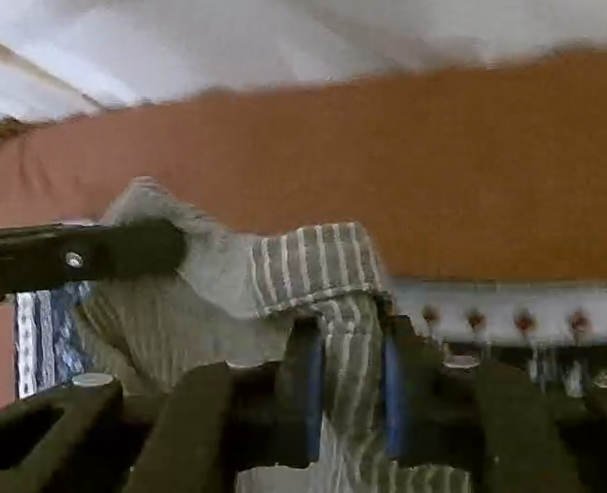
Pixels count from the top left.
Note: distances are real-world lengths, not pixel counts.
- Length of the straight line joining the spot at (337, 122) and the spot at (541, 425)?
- 349 mm
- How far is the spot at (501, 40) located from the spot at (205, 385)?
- 290 mm
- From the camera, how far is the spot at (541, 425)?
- 79 mm
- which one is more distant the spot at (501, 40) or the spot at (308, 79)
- The spot at (308, 79)
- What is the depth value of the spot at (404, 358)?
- 109 mm
